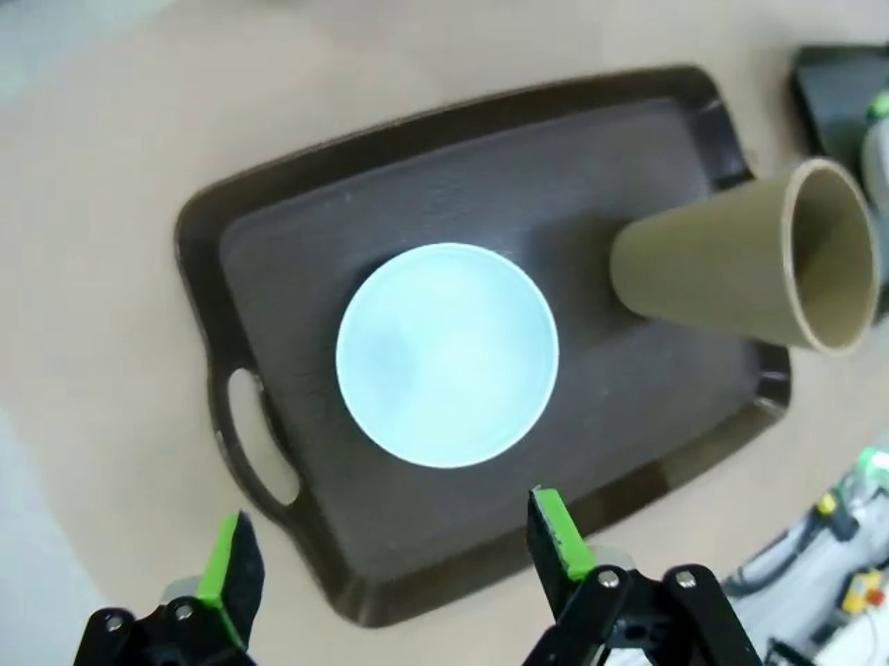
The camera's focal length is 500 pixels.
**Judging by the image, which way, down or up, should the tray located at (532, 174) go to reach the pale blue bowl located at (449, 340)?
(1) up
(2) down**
(2)

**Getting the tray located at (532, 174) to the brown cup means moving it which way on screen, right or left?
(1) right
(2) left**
(1)

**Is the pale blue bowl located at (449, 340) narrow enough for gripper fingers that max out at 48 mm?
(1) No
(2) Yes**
(1)

